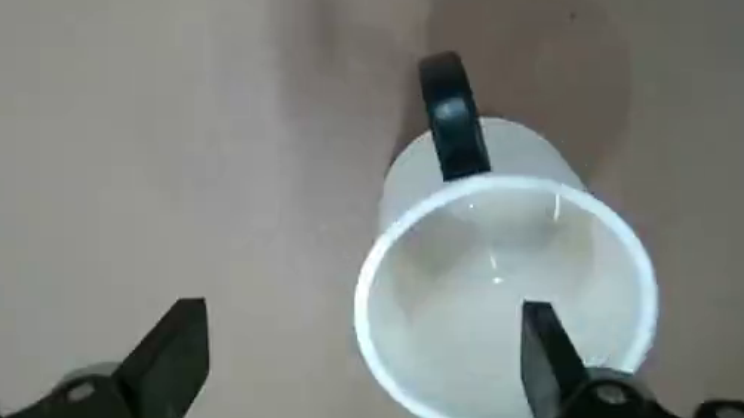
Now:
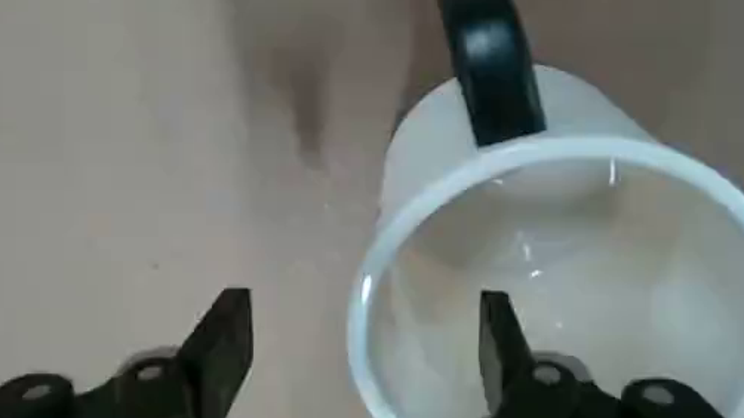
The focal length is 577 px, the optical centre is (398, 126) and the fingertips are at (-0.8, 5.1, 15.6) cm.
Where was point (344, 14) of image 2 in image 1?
[356, 75]
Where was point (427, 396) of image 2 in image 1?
[418, 368]
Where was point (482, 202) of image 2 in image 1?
[459, 221]
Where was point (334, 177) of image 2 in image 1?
[345, 196]
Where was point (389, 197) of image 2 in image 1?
[383, 215]
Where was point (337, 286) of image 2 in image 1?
[342, 281]
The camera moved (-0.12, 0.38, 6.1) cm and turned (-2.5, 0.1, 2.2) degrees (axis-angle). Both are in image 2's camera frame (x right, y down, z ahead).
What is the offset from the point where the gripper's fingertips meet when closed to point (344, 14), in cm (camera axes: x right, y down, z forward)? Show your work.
Match in image 1: (356, 75)
Lens distortion: small
With the camera's turn undone = (356, 75) rotated by (2.5, -0.1, -2.2) degrees = (352, 51)
Shift in y = 51 - 14 = 37 px
Pixels from centre = 51 - 126 = -75 px
Depth = (focal length × move down - pixels from centre × move ahead) / shift = (577 × 0.38 - (-75) × 6.1) / 37 = (219.26 - (-457.5)) / 37 = 676.76 / 37 = 18.3 cm
Right of the camera = (x - centre x) × depth / focal length = (344 - 398) × 18.3 / 577 = -1.7 cm
Down from the camera = (y - centre y) × depth / focal length = (14 - 126) × 18.3 / 577 = -3.6 cm
From the fingertips = (right, down, depth) - fingertips = (-1.7, -3.6, 18.3) - (-0.8, 5.1, 15.6) = (-0.9, -8.7, 2.7) cm
Is that point where the fingertips would close? no
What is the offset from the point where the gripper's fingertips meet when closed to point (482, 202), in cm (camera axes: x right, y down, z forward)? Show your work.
Match in image 1: (459, 221)
Lens distortion: small
With the camera's turn undone = (459, 221) rotated by (2.5, -0.1, -2.2) degrees = (461, 193)
Shift in x = 461 - 482 = -21 px
Pixels from centre = 461 - 398 = 63 px
Depth = (focal length × move right - pixels from centre × move ahead) / shift = (577 × (-0.12) - 63 × 6.1) / (-21) = (-69.24 - 384.3) / (-21) = -453.54 / (-21) = 21.6 cm
Right of the camera = (x - centre x) × depth / focal length = (482 - 398) × 21.6 / 577 = 3.1 cm
Down from the camera = (y - centre y) × depth / focal length = (202 - 126) × 21.6 / 577 = 2.8 cm
From the fingertips = (right, down, depth) - fingertips = (3.1, 2.8, 21.6) - (-0.8, 5.1, 15.6) = (3.9, -2.3, 6.0) cm
Is that point where the fingertips would close? no
